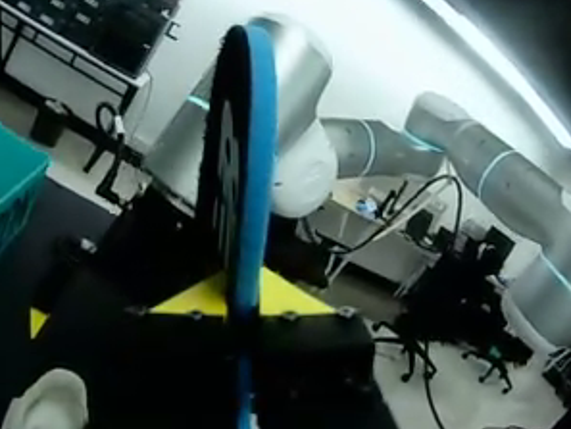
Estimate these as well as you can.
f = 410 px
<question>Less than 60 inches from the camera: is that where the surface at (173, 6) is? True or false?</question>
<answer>false</answer>
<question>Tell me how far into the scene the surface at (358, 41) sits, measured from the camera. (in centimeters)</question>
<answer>approx. 311.5 centimeters</answer>
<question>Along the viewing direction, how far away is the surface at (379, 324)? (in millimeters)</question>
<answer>approx. 3308 millimeters</answer>
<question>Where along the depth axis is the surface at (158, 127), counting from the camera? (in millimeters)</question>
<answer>approx. 3080 millimeters</answer>
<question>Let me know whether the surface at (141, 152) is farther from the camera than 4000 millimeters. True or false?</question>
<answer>false</answer>
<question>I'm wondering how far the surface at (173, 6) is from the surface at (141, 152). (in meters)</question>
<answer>approx. 1.258 meters</answer>
